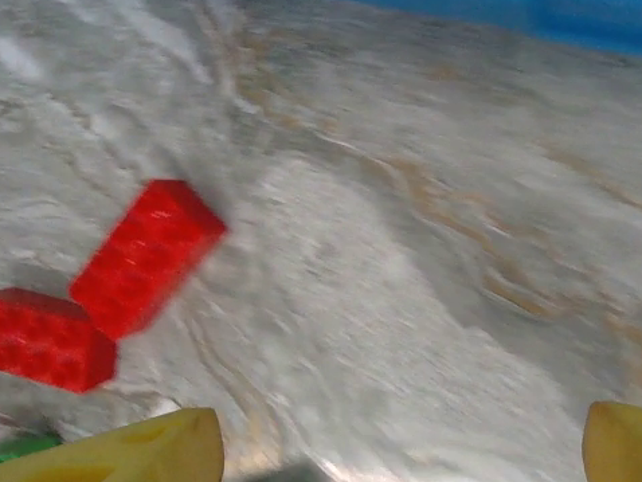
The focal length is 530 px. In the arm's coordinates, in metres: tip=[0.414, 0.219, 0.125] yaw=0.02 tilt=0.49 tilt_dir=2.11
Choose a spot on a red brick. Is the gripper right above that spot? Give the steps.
Red brick: at (148, 253)
Where the gripper would land: (475, 320)
Gap right in the picture ≈ -0.126 m
Gap up in the picture ≈ 0.028 m
Picture right, in the arm's axes = (cos(yaw), sin(yaw)) = (cos(0.02), sin(0.02)) = (1.000, 0.020)
Picture up, in the arm's axes = (-sin(yaw), cos(yaw)) = (-0.020, 1.000)
Move = gap right × picture right + gap up × picture up = -0.126 × (1.000, 0.020) + 0.028 × (-0.020, 1.000) = (-0.127, 0.025) m
Goal = tip + move = (0.414, 0.219) + (-0.127, 0.025) = (0.287, 0.244) m
Length of the move = √((-0.127)² + 0.025²) = 0.129 m
Lined up (within 0.02 m)? 0.129 ≥ 0.02, so no
